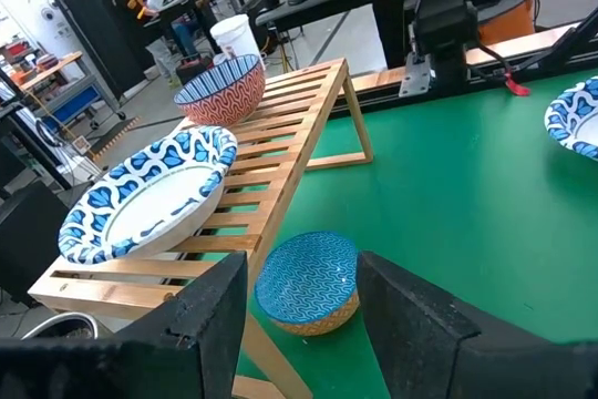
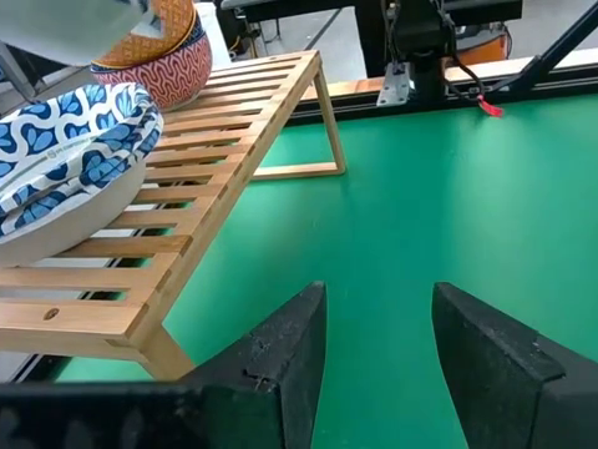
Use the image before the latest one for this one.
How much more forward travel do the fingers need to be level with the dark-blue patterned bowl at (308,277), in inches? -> Approx. 10.5 inches.
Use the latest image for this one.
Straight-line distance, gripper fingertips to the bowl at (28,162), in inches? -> Approx. 11.5 inches.
